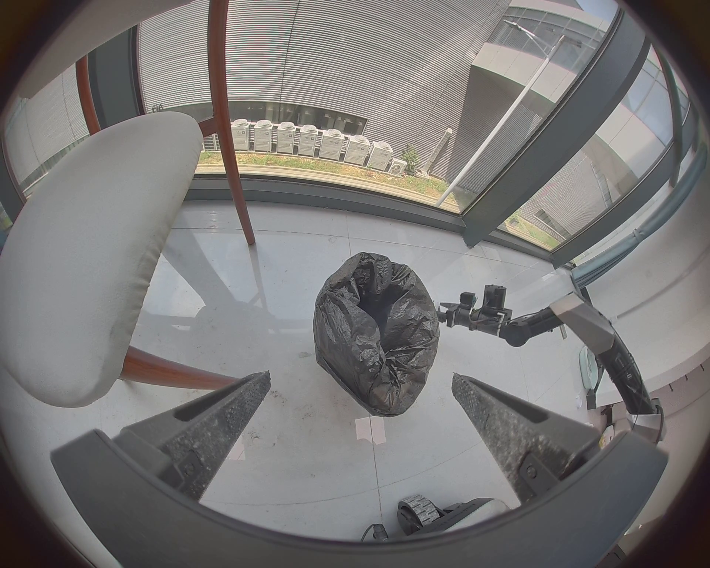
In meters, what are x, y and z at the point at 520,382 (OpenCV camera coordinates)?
(0.748, 0.448, 0.643)

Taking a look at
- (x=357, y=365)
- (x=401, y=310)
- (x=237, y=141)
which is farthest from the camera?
(x=237, y=141)

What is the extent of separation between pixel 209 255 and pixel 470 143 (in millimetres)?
1002

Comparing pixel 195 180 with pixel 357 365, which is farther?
pixel 195 180

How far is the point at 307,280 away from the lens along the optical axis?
22.01 inches

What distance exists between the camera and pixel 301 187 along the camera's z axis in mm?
663

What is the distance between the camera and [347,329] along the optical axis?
10.57 inches

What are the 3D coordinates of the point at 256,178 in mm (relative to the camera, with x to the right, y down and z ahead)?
(-367, -395, 615)

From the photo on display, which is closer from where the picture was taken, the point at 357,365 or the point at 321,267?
the point at 357,365

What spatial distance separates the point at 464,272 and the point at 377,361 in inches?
29.59

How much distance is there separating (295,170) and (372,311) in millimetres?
596

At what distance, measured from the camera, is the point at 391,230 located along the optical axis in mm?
777

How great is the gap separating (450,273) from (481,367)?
0.40 metres

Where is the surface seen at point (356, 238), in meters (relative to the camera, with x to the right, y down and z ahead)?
(0.004, -0.168, 0.693)

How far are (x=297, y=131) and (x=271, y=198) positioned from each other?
0.24m

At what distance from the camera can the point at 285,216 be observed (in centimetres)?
64.0

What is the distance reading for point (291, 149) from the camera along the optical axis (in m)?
0.55

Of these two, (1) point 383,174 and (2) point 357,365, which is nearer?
(2) point 357,365

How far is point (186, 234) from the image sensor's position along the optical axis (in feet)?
1.60

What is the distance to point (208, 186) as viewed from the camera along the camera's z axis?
0.53m

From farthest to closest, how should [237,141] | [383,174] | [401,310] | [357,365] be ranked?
[383,174] > [237,141] > [401,310] > [357,365]

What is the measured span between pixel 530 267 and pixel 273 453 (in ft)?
5.94

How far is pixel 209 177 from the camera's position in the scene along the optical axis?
0.55 meters
